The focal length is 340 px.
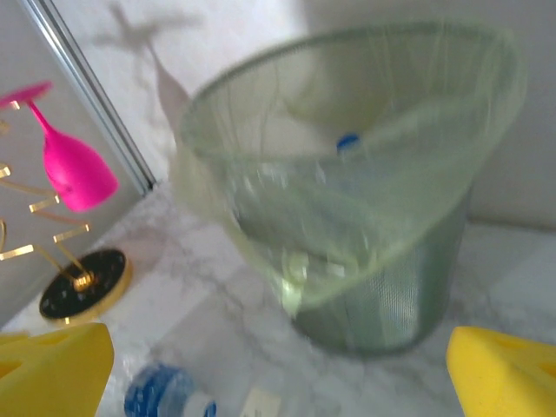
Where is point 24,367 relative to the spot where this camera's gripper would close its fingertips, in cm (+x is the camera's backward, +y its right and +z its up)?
(2.6, -5.1, 0.5)

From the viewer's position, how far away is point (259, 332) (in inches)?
17.43

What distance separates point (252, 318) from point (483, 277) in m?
0.298

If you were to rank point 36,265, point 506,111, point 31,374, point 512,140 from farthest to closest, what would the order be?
point 36,265 > point 512,140 > point 506,111 > point 31,374

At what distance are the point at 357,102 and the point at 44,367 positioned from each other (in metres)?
0.410

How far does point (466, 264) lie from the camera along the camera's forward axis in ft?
1.438

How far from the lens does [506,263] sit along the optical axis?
425 mm

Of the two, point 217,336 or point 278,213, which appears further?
point 217,336

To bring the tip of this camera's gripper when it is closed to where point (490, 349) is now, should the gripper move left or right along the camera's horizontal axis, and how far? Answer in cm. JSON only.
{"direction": "right", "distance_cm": 4.8}

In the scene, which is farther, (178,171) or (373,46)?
(373,46)

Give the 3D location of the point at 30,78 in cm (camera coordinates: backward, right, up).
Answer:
(-62.4, -45.5, 24.5)

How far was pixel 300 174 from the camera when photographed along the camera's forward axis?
0.627 feet

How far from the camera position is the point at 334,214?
209 mm

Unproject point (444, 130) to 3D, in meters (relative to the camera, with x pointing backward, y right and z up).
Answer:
(-0.183, 0.090, 0.044)

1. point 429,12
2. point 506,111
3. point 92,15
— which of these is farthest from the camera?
point 92,15

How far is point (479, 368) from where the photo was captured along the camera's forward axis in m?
0.081

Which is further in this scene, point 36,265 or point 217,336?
point 36,265

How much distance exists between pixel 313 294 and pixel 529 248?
34.7cm

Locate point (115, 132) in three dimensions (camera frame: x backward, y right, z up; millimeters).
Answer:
(-755, -359, 175)

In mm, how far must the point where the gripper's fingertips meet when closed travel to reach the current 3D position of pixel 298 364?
336

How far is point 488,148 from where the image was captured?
219 mm

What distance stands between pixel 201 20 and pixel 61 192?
0.317m

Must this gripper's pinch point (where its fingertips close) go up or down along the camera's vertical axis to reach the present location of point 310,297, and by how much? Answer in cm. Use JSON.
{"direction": "down", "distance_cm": 2.8}

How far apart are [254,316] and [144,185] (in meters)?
0.524

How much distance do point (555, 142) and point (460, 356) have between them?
1.350 feet

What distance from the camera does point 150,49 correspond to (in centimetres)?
56.5

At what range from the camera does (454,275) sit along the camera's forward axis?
1.417ft
